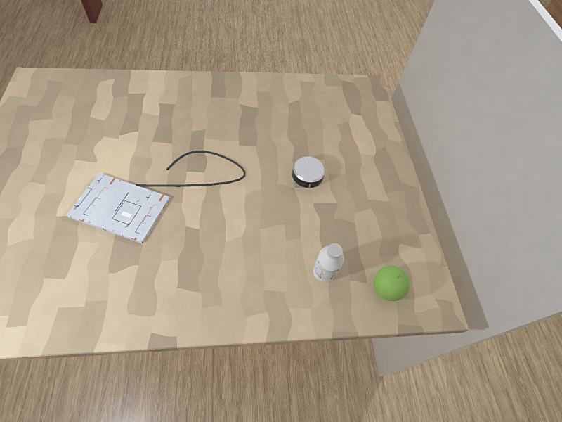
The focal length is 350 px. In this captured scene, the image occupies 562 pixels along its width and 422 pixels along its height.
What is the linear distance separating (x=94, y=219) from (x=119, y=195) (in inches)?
3.13

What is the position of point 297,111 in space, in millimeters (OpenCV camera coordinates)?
(50, -303, 1069)

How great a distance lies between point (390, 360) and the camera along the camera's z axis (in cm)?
136.0

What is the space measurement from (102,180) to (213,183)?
274 mm

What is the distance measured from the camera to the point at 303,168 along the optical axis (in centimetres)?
91.2

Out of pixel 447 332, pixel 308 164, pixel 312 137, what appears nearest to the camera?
pixel 447 332

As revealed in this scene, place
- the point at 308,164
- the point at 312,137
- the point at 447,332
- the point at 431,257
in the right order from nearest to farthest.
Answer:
the point at 447,332
the point at 431,257
the point at 308,164
the point at 312,137

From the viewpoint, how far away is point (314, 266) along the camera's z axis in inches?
31.07

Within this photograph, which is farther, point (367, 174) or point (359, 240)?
point (367, 174)

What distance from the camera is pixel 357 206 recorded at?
90.7cm

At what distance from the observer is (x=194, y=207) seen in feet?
2.837

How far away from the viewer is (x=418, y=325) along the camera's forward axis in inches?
29.88

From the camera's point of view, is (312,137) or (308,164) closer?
(308,164)

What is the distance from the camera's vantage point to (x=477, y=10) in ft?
2.697

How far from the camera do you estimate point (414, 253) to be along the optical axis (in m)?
0.849

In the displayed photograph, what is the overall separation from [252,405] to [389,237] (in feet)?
3.123

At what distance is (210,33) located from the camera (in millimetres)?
2614

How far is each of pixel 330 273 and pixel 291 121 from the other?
19.90 inches

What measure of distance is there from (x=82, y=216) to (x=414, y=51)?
1075 mm

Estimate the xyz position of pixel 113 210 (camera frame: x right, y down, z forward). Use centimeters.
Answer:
(-39.8, -0.1, 83.2)

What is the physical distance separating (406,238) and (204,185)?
524 millimetres

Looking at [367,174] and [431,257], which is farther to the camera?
[367,174]

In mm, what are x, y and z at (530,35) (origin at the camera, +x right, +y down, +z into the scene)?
(479, -336, 673)
